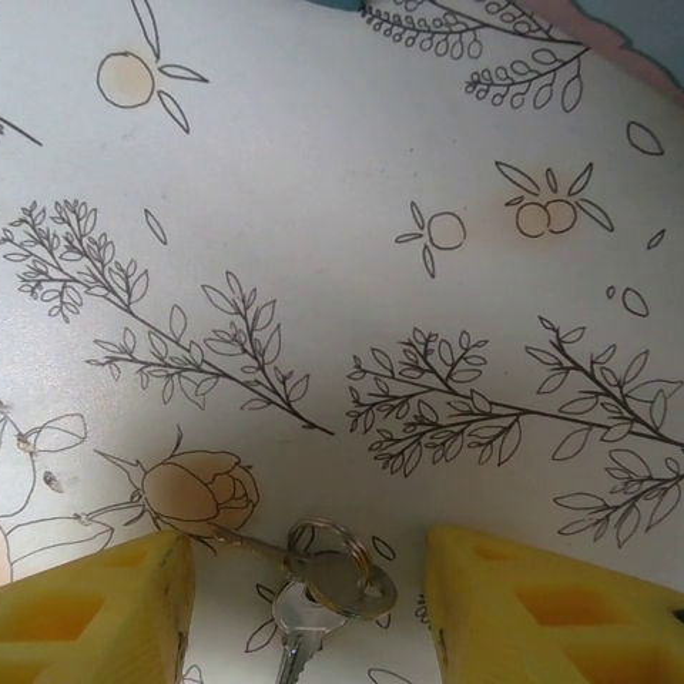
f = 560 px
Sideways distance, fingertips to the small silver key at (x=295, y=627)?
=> left 0.2 cm
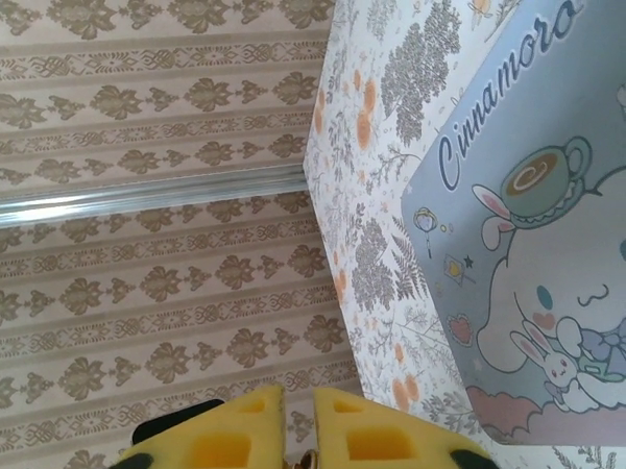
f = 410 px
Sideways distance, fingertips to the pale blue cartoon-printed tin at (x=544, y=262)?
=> right 8.1 cm
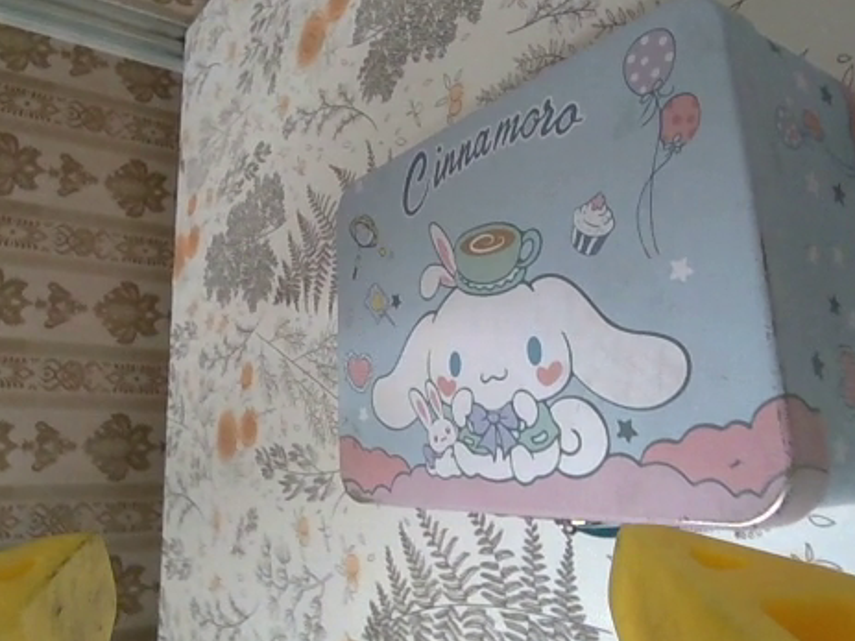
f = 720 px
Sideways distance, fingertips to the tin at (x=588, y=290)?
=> right 6.3 cm
